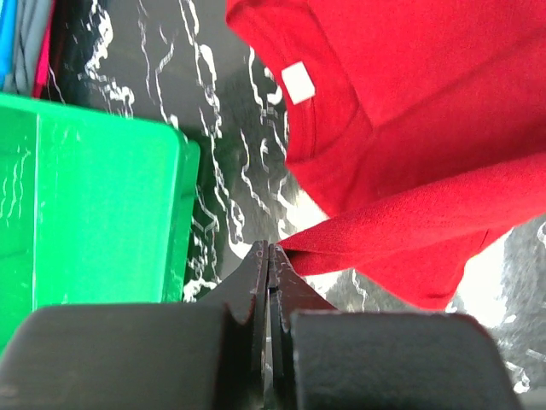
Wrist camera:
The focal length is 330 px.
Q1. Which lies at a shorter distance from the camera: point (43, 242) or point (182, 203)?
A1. point (182, 203)

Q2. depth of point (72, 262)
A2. 16.2 inches

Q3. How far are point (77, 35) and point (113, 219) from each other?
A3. 8.0 inches

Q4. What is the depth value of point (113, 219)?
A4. 15.0 inches

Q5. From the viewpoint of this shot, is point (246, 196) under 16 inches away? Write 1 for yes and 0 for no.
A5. 1

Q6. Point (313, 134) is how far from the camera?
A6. 11.4 inches

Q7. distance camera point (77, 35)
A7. 14.0 inches

